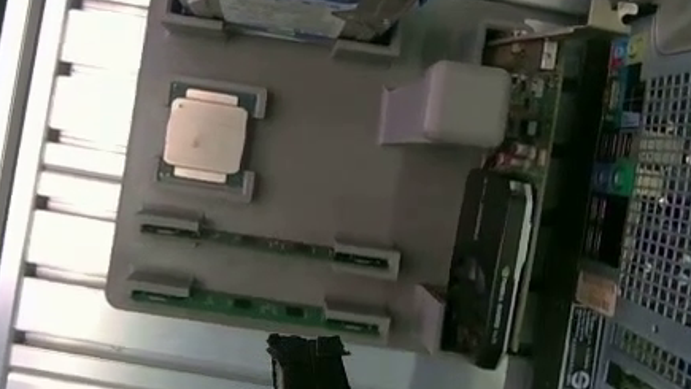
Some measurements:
### If the robot was trying to centre the CPU, did its aim overshoot to the left?
No.

### Scanning this photo from bottom to top, which do you reach first, the outer ram at <247, 304> or the CPU?
The outer ram.

### In a NumPy image array indexed as img[row, col] with row 0 at the top, is the row index of the CPU smaller than that of the outer ram at <247, 304>?
Yes.

### If a robot sorting these two by position mixed up its rule and ordered them left-to-right instead of right-to-left, which comes first, the dark card at <491, 264> or the CPU?
The CPU.

### After the wrist spins the camera half a turn around its viewing axis, where would the inner ram at <264, 243> be relative to the dark card at <491, 264>: left or right?
Right.

